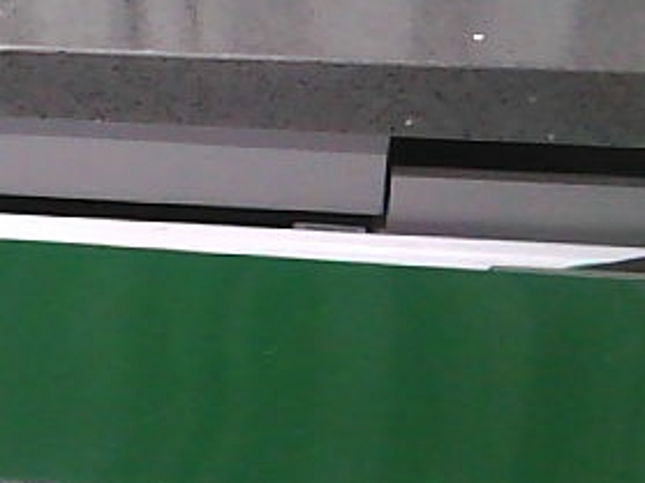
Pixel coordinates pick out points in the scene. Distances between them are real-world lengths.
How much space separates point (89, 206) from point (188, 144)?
71mm

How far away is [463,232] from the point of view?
0.63 meters

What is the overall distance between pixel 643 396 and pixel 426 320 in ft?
0.23

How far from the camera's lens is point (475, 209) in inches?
24.64

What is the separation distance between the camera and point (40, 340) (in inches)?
14.22

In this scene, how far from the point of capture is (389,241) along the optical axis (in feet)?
2.02

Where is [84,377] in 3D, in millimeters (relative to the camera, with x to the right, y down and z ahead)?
(-73, 42, 343)

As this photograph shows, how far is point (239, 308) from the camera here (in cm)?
39.0

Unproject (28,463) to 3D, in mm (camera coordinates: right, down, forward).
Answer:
(-80, 61, 303)

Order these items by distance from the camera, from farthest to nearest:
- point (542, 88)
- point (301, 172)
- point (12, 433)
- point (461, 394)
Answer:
point (301, 172) > point (542, 88) > point (461, 394) > point (12, 433)

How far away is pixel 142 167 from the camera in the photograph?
2.022 ft

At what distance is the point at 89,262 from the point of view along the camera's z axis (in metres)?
0.41

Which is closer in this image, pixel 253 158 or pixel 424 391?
pixel 424 391

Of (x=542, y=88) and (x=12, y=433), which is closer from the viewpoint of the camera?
(x=12, y=433)

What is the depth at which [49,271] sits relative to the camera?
1.333ft

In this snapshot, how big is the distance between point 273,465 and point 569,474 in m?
0.08

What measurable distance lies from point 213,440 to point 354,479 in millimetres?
42

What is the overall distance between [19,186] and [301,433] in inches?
13.84

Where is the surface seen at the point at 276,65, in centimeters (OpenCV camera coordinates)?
(-2.3, -8.8, 57.7)

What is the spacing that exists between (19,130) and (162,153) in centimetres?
8.0

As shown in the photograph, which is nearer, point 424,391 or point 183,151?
point 424,391

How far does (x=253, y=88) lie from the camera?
582 mm

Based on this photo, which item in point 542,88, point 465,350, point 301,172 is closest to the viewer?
point 465,350
